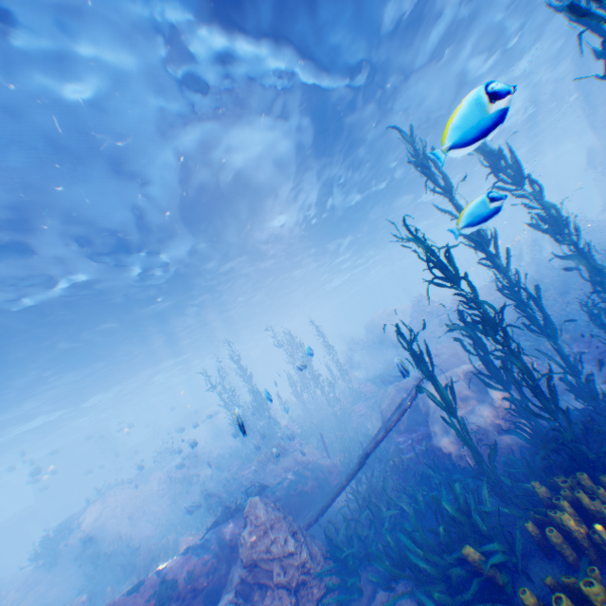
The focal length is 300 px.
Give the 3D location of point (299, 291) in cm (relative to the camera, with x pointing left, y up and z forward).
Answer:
(42, 151, 3875)

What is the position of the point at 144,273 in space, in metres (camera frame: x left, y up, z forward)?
(8.40, 1.58, 16.05)

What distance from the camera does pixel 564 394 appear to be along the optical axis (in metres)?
9.66

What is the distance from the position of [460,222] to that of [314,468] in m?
10.5

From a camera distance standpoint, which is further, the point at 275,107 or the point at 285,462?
the point at 285,462

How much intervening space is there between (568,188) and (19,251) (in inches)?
2598

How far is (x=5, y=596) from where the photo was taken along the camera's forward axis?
15.2 meters

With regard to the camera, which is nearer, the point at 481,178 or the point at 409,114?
the point at 409,114

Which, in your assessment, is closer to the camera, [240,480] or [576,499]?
[576,499]

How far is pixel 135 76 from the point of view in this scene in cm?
759

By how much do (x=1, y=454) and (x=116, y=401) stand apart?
12.3 metres

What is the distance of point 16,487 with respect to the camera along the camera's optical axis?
7312 centimetres

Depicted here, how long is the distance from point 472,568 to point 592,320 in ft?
21.3

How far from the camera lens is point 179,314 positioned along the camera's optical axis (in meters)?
24.3

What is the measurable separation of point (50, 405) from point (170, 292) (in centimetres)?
2038

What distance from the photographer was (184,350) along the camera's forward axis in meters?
35.9

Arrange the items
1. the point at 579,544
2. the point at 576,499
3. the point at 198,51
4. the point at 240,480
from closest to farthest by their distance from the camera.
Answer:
the point at 579,544 < the point at 576,499 < the point at 198,51 < the point at 240,480

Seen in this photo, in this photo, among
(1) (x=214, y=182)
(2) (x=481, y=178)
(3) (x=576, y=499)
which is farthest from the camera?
(2) (x=481, y=178)

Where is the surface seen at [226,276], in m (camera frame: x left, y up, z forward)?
(5.56, 1.97, 22.09)

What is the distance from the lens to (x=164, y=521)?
17.9 meters

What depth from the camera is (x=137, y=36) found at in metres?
6.89

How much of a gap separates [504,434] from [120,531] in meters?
20.3

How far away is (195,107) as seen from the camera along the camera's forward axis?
30.0ft
